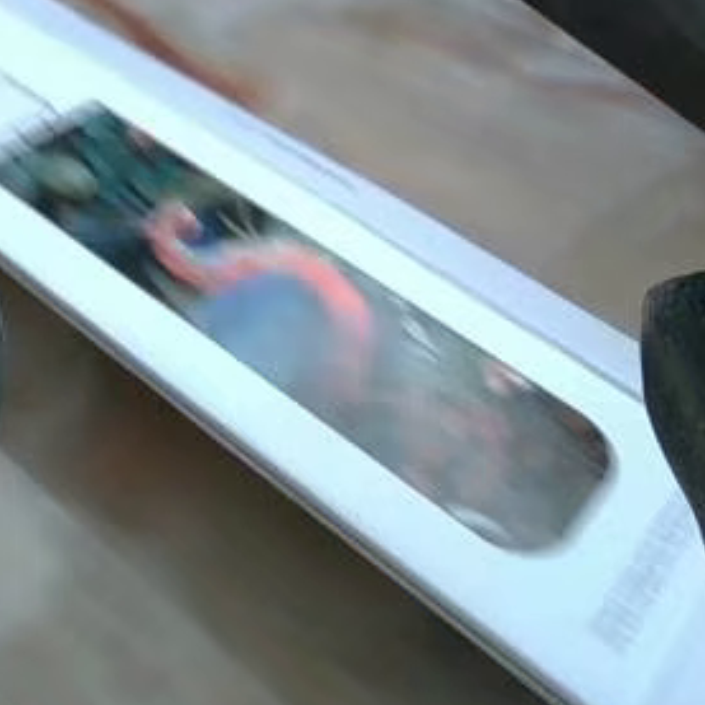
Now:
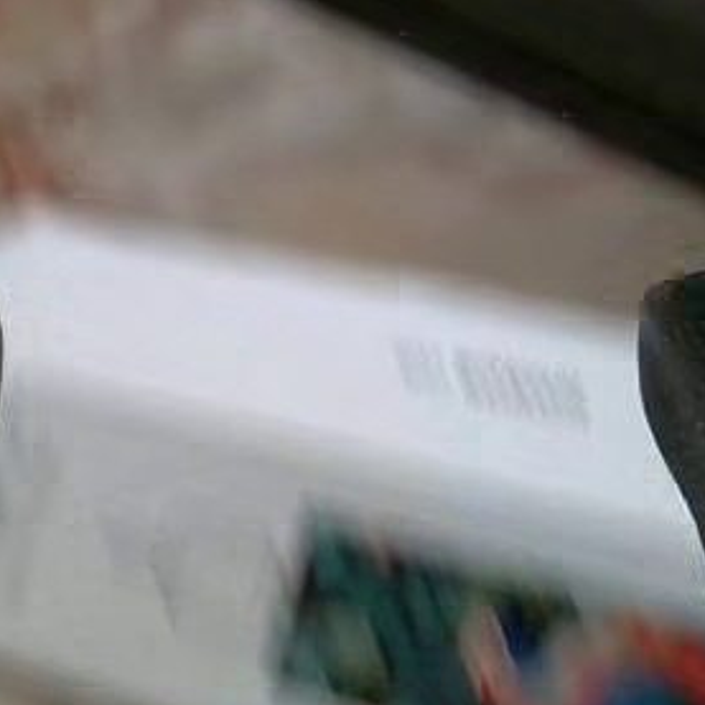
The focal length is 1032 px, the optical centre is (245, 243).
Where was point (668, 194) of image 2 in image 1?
[702, 144]
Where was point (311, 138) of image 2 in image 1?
[360, 9]
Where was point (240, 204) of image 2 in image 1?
[274, 47]
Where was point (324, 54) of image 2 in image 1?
out of view
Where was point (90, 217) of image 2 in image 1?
[121, 21]
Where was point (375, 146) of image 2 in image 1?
[421, 31]
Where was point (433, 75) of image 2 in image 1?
out of view
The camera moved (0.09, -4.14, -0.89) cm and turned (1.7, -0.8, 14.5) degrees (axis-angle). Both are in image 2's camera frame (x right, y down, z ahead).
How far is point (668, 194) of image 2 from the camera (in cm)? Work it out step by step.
Match in image 1: (702, 144)
Lens distortion: small
Corrected for the turn = (702, 144) rotated by (-1.7, 0.8, -14.5) degrees = (682, 61)
Parallax in y = 61 - 194 = -133 px
Pixels from centre = 61 - 243 = -182 px
Depth = (focal length · move down - pixels from centre · move ahead) / parallax = (1032 · (-4.14) - (-182) · (-0.89)) / (-133) = (-4272.48 - 161.98) / (-133) = -4434.46 / (-133) = 33.3 cm
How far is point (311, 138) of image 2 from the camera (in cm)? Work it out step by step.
Match in image 1: (360, 9)
Lens distortion: small
Corrected for the turn = (360, 9) rotated by (-1.7, 0.8, -14.5) degrees = (316, 17)
Parallax in y = 17 - 138 = -121 px
Pixels from centre = 17 - 243 = -226 px
Depth = (focal length · move down - pixels from centre · move ahead) / parallax = (1032 · (-4.14) - (-226) · (-0.89)) / (-121) = (-4272.48 - 201.14) / (-121) = -4473.62 / (-121) = 37.0 cm
